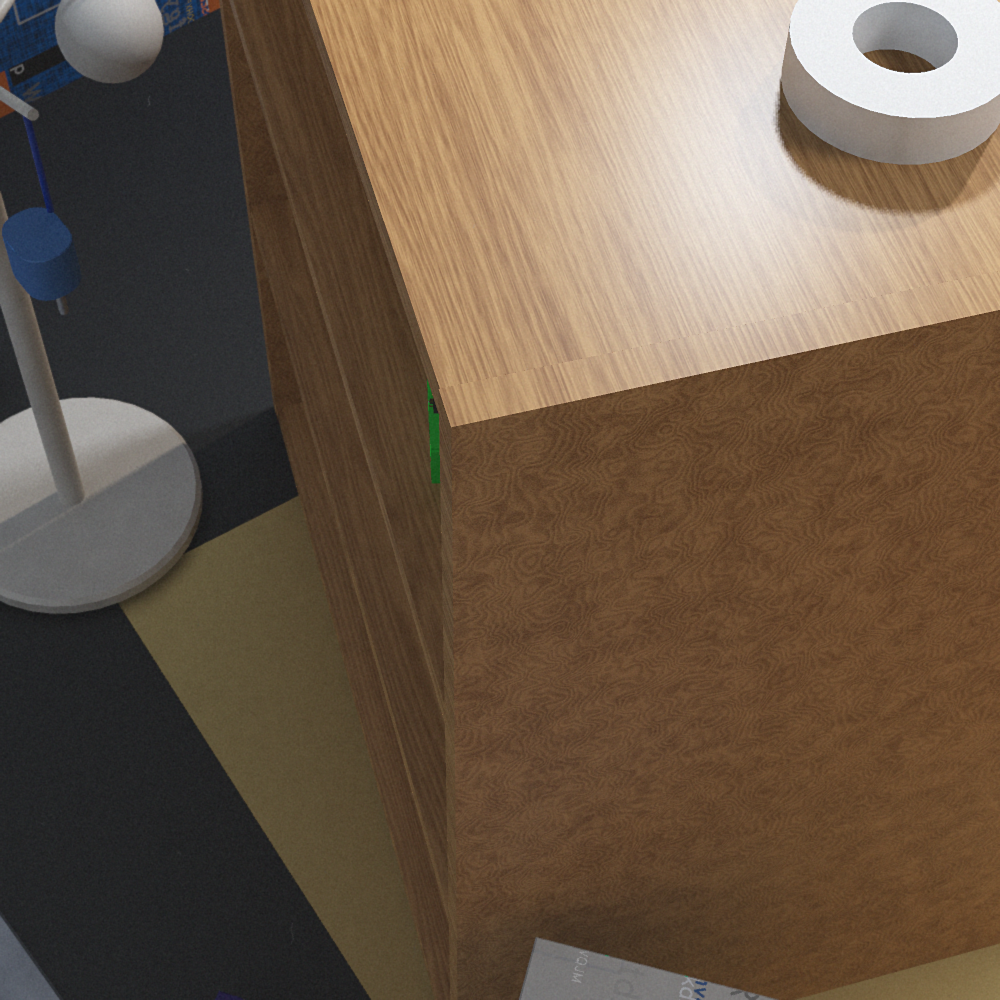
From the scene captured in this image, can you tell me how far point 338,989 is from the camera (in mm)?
999

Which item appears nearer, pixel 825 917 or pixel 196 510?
pixel 825 917

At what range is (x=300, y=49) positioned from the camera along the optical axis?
862 mm

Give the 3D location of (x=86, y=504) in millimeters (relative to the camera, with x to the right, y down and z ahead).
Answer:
(-250, 3, 1155)

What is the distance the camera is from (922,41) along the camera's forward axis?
59.6cm

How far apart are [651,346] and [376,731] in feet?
1.890

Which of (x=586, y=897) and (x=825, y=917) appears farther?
(x=825, y=917)

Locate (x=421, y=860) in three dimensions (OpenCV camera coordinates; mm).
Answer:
(-42, 193, 1025)

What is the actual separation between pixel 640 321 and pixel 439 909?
1.794 feet

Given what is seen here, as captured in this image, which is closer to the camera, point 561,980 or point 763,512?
point 763,512

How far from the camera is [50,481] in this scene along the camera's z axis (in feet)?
3.819

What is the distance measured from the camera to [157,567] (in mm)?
1131

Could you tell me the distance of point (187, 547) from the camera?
3.775 ft

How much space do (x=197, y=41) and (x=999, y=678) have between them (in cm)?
89.2

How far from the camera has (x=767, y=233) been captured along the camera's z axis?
1.826 feet

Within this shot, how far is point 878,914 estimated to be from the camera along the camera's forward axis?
92.6 centimetres

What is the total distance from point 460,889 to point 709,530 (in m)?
0.238

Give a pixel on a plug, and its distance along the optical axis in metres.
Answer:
[42,255], 0.844 metres
